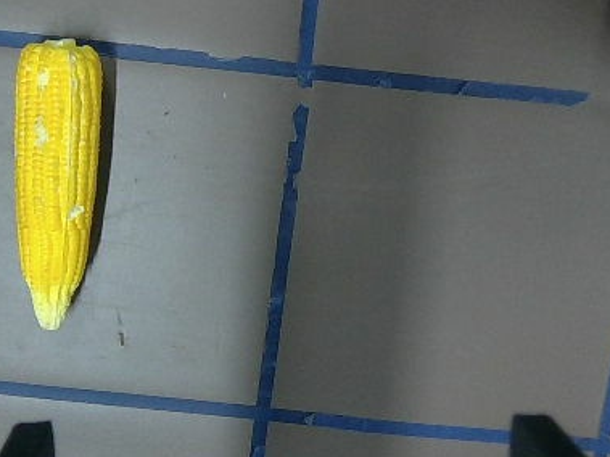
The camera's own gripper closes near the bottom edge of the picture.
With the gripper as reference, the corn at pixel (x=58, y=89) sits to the left.
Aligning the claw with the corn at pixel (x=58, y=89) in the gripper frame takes 10.8 cm to the left and 7.4 cm up.
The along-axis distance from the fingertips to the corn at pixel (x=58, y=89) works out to 29.3 cm.
